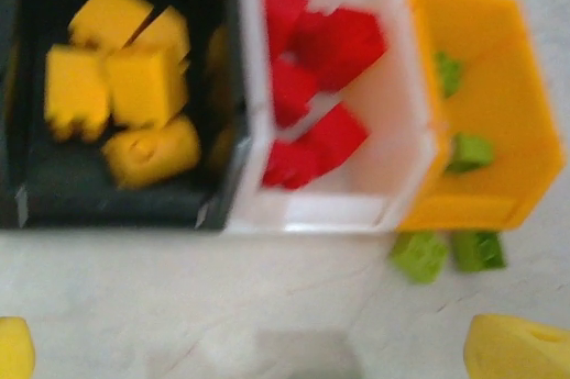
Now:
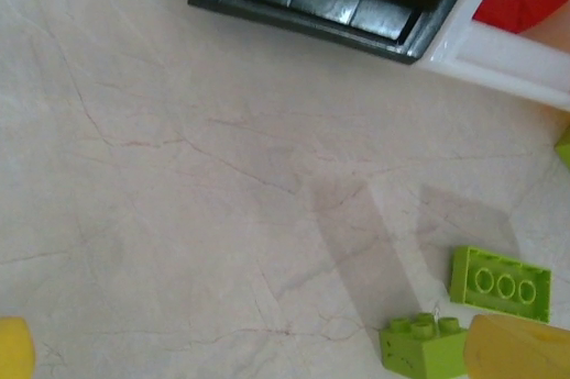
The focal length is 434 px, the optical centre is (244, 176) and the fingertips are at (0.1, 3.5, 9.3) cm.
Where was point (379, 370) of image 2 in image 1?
out of view
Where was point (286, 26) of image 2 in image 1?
[95, 228]
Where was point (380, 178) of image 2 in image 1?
[212, 332]
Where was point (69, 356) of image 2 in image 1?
out of view
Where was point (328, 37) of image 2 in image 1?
[135, 228]
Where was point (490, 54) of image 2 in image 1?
[286, 212]
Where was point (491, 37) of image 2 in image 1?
[283, 198]
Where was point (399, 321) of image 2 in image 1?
out of view
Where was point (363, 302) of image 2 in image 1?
out of view
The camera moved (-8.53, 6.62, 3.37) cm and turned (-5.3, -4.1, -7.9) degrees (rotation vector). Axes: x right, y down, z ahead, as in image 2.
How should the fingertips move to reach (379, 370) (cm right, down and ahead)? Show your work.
Match in image 1: out of view, so can't triangulate
Depth by eye ≈ 21.7 cm
Right of the camera ≈ 6.8 cm
Down from the camera ≈ 9.9 cm
Offset = (right, down, depth) - fingertips = (6.8, 9.9, 21.7) - (0.1, 3.5, 9.3) = (6.7, 6.4, 12.4) cm
Would closing now pinch that exact spot? no
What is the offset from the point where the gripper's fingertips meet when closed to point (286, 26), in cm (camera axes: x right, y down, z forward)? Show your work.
Match in image 1: (95, 228)
Lens distortion: small
With the camera's turn undone = (95, 228) rotated by (5.3, 4.1, 7.9) degrees = (127, 169)
Disparity in x = 127 - 286 = -159 px
Pixels from centre = 127 - 244 = -117 px
Depth = (focal length × move right - pixels from centre × move ahead) / disparity = (434 × (-8.53) - (-117) × 3.37) / (-159) = (-3702.02 - (-394.29)) / (-159) = -3307.73 / (-159) = 20.8 cm
Right of the camera = (x - centre x) × depth / focal length = (286 - 244) × 20.8 / 434 = 2.0 cm
Down from the camera = (y - centre y) × depth / focal length = (26 - 176) × 20.8 / 434 = -7.2 cm
Offset = (right, down, depth) - fingertips = (2.0, -7.2, 20.8) - (0.1, 3.5, 9.3) = (1.9, -10.7, 11.5) cm
Would closing now pinch that exact spot? no
